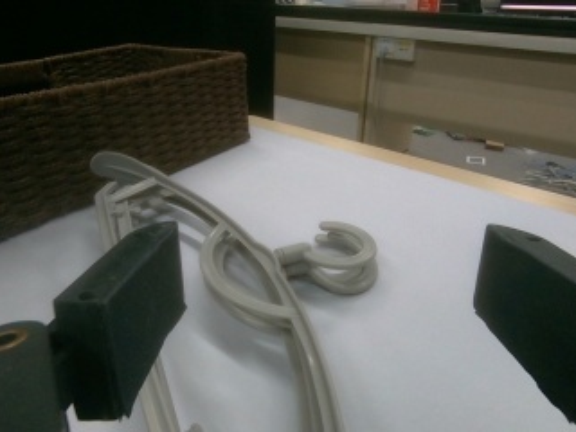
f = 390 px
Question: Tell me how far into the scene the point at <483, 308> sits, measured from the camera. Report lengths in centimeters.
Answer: It's 10 centimeters away.

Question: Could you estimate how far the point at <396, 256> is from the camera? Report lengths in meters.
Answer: Roughly 0.33 meters from the viewpoint.

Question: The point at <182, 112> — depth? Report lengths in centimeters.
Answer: 47 centimeters from the camera.

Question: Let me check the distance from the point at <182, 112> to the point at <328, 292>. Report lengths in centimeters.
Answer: About 30 centimeters, straight-line.

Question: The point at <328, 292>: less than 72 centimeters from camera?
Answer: Yes

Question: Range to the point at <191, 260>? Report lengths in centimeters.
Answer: Looks like 33 centimeters.

